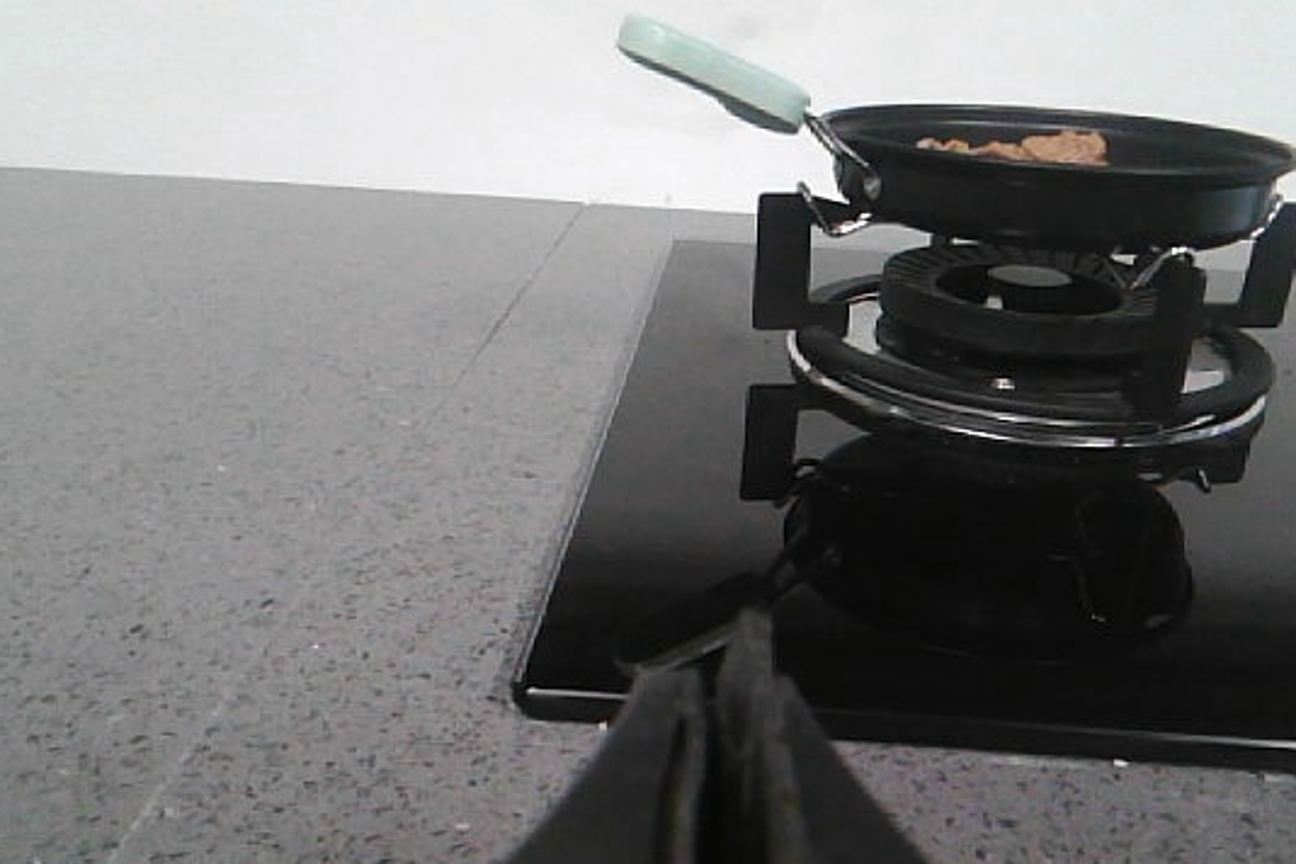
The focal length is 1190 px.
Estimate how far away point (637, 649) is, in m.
0.270
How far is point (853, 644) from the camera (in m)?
0.277
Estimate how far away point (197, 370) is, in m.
0.427
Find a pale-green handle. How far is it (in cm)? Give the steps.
Location: (707, 69)
Edge pixels: (620, 27), (806, 121)
Size in the image = √((806 − 620)² + (121 − 27)²) = 208 px
True size ≈ 6.4 cm
Depth = focal length × true size ÷ size in the image = 1190 × 6.4 ÷ 208 = 36.6 cm
